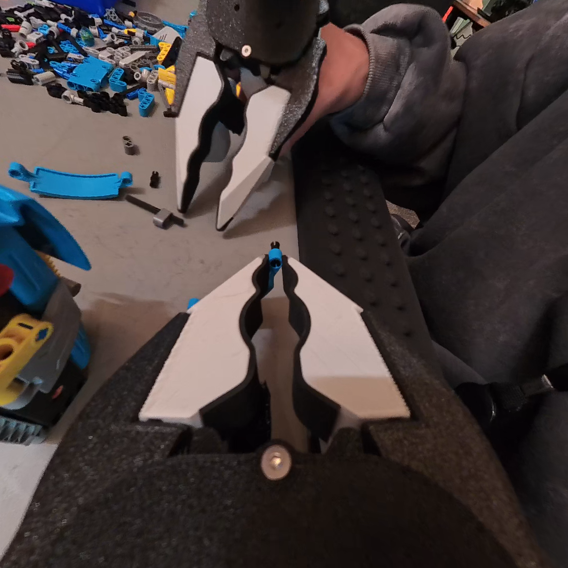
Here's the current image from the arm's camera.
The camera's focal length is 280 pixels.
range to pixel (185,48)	18.2 cm
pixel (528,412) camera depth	15.8 cm
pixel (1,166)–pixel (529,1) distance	383.0 cm
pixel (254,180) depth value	19.2 cm
